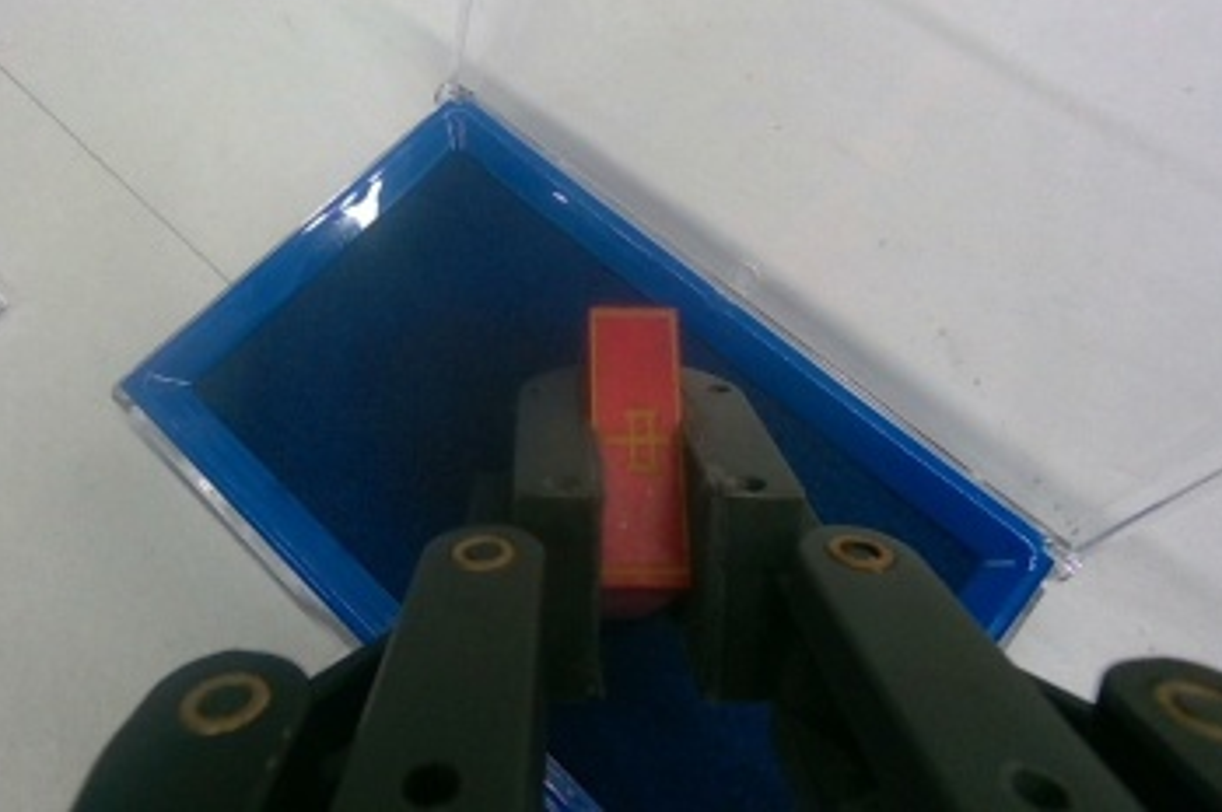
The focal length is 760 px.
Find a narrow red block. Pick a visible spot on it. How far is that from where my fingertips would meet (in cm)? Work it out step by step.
Where the fingertips would meet: at (615, 435), depth: about 11.2 cm
Narrow red block: at (632, 330), depth: about 9.5 cm
Forward = object depth - fingertip depth = 9.5 - 11.2 = -1.7 cm
Right of the fingertips: about 0.1 cm
Down from the fingertips: about -1.4 cm
Distance = sqrt(forward^2 + right^2 + down^2) = sqrt((-1.7)^2 + 0.1^2 + (-1.4)^2) = 2.2 cm
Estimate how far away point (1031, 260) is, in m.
0.153
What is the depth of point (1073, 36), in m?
0.172
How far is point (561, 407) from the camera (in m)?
0.095
